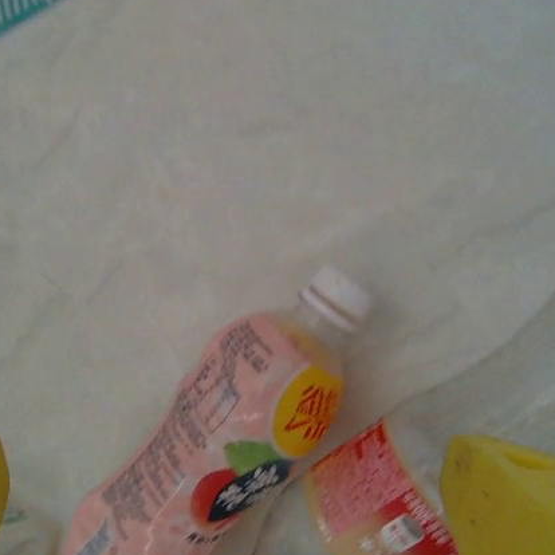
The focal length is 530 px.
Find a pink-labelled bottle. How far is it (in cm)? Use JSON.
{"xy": [196, 477], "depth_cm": 23.3}
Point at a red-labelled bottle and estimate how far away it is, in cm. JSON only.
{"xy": [384, 511], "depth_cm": 19.2}
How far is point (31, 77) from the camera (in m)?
0.47
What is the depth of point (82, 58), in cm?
43.2
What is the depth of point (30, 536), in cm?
35.6
